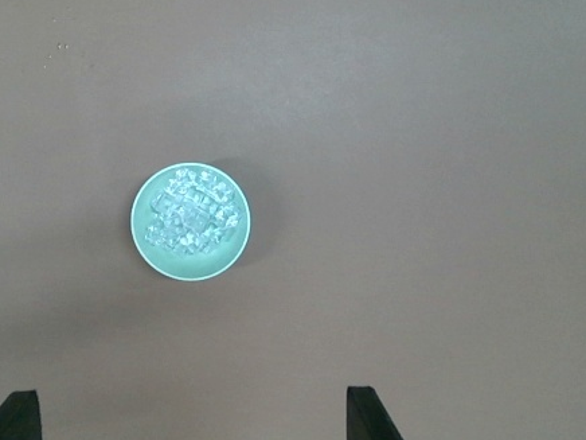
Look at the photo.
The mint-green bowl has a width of 135 mm.
